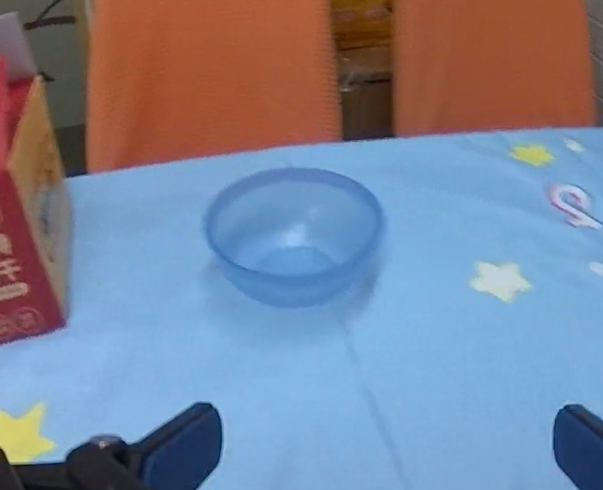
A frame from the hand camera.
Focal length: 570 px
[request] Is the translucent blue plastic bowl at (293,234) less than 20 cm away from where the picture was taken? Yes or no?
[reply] no
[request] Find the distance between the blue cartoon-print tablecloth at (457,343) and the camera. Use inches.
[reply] 11.6 in
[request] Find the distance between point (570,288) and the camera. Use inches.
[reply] 12.8 in
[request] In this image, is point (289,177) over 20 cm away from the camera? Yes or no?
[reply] yes
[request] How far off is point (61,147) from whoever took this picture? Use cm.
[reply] 136.4 cm
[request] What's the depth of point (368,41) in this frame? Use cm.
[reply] 116.0 cm
